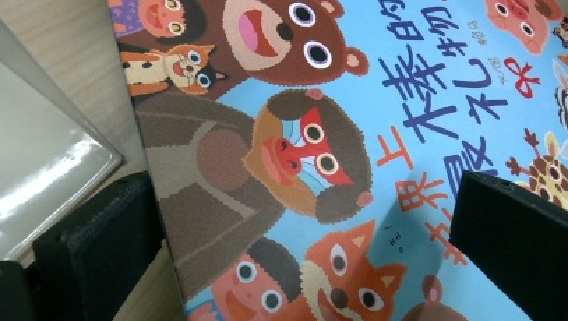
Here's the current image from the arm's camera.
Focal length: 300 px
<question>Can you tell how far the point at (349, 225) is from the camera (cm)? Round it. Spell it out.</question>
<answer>Nine centimetres</answer>
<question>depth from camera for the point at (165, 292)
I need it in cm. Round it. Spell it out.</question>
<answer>Ten centimetres</answer>
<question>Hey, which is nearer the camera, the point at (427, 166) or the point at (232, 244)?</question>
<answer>The point at (232, 244)</answer>
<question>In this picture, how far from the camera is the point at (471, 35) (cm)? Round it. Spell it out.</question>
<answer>Sixteen centimetres</answer>
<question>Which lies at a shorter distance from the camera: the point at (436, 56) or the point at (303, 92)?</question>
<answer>The point at (303, 92)</answer>
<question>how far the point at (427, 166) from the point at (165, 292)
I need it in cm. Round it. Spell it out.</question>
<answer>Ten centimetres</answer>
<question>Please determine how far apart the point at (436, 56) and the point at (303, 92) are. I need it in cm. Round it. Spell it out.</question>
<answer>Eight centimetres</answer>
